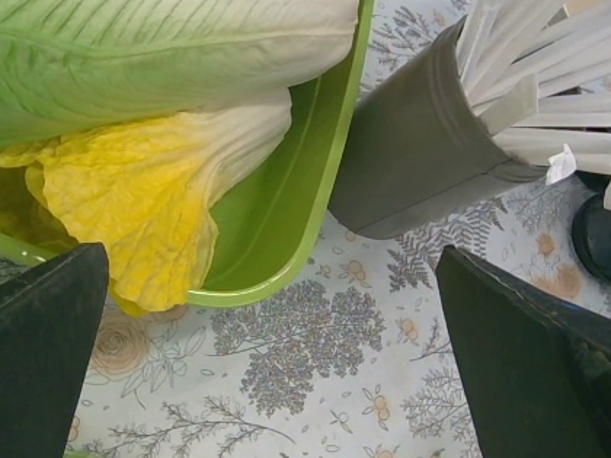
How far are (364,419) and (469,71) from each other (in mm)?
239

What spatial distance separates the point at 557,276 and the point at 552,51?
0.252 m

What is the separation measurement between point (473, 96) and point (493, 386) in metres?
0.249

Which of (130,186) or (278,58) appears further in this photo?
(278,58)

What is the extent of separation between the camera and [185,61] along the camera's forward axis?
0.248 meters

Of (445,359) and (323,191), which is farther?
(445,359)

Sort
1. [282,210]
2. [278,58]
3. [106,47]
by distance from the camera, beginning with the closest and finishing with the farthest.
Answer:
[106,47]
[278,58]
[282,210]

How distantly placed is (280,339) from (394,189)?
0.124 metres

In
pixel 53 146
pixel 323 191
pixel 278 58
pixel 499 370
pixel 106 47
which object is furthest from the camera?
pixel 323 191

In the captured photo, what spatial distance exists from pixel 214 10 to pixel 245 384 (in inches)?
8.97

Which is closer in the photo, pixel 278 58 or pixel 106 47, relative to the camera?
pixel 106 47

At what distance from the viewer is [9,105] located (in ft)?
0.698

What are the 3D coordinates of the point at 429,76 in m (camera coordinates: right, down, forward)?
(0.070, -0.086, 0.319)

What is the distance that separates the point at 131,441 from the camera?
0.326m

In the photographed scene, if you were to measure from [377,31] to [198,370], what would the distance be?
0.331 metres

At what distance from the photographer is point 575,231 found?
547 mm

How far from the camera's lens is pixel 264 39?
0.879ft

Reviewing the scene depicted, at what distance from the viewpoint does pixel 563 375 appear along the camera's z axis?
9.0cm

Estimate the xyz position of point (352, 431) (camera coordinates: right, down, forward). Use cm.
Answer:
(3.1, 13.5, 39.2)

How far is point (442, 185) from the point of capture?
34.5 centimetres

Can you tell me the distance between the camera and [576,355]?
86 mm

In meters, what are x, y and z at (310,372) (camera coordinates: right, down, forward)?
(0.003, 0.096, 0.388)

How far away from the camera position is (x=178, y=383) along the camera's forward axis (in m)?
0.346
